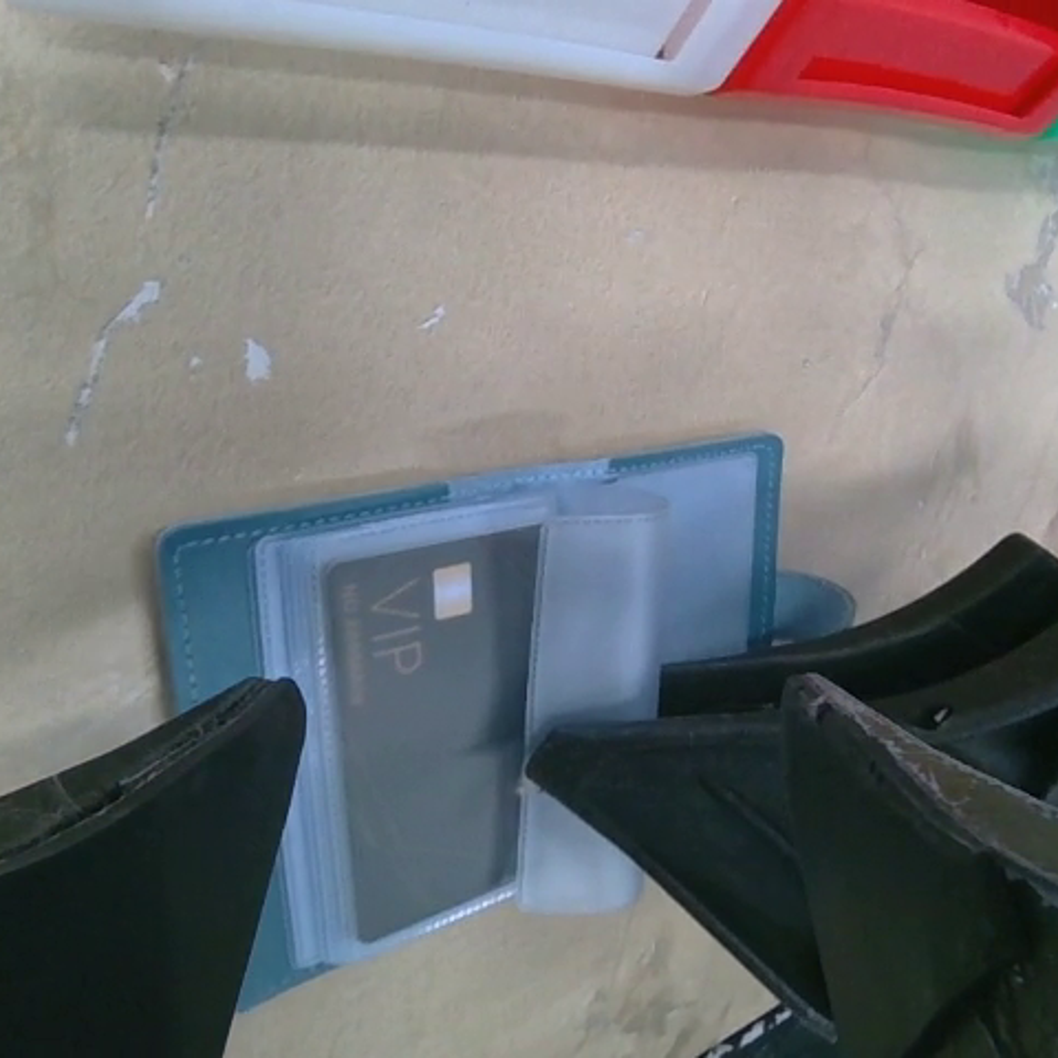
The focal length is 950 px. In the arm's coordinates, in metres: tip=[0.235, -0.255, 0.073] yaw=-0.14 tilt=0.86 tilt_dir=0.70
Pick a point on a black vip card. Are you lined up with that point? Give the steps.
Black vip card: at (430, 605)
Where the gripper would land if it went straight down: (394, 621)
Offset right in the image ≈ 0.008 m
Offset up in the image ≈ 0.002 m
Image right, in the arm's axes = (cos(yaw), sin(yaw)) = (cos(-0.14), sin(-0.14)) = (0.990, -0.140)
Image up, in the arm's axes = (-sin(yaw), cos(yaw)) = (0.140, 0.990)
Move = offset right · image right + offset up · image up = 0.008 · (0.990, -0.140) + 0.002 · (0.140, 0.990) = (0.008, 0.001) m
Goal = tip + move = (0.235, -0.255) + (0.008, 0.001) = (0.243, -0.254) m
Length of the move = √(0.008² + 0.001²) = 0.008 m
Lined up (within 0.02 m)? 0.008 < 0.02, so yes
